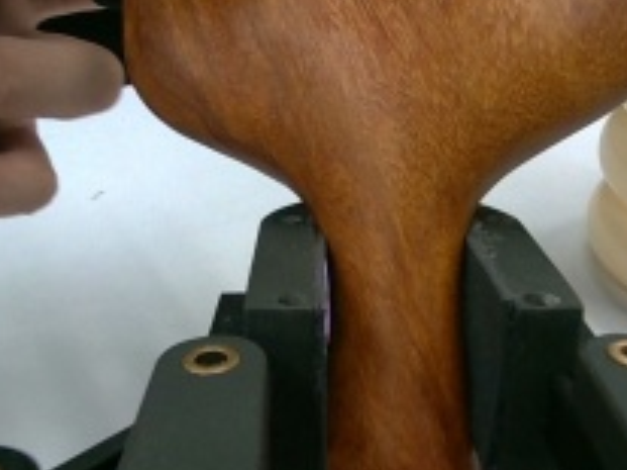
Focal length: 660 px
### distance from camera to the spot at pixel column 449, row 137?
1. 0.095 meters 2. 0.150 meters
1

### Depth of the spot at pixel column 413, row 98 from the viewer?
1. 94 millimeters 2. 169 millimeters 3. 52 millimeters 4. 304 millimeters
1

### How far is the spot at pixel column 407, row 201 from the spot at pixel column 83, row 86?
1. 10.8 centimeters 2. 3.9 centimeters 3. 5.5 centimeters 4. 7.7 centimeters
1

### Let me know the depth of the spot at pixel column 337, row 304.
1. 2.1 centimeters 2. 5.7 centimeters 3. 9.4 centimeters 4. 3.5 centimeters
3

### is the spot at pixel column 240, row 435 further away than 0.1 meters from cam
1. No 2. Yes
1

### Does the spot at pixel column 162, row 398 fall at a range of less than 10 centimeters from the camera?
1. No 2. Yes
2

